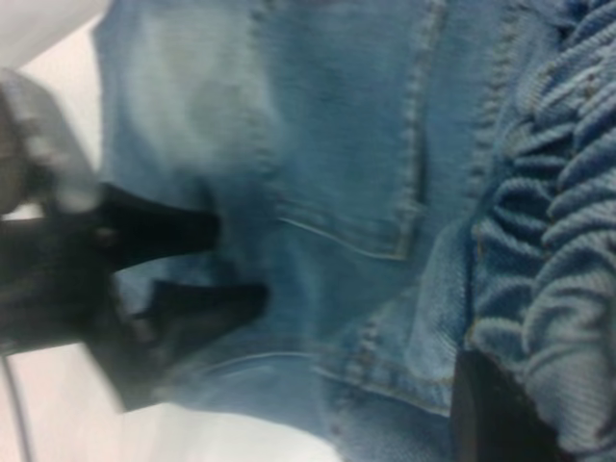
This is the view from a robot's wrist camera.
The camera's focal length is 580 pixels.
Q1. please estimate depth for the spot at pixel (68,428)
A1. 23.5 in

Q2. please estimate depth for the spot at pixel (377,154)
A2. 9.9 in

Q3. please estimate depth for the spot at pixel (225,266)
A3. 12.8 in

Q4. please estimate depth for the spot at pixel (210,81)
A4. 13.1 in

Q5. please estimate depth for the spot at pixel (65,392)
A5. 23.7 in

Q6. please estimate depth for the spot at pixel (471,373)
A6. 4.7 in

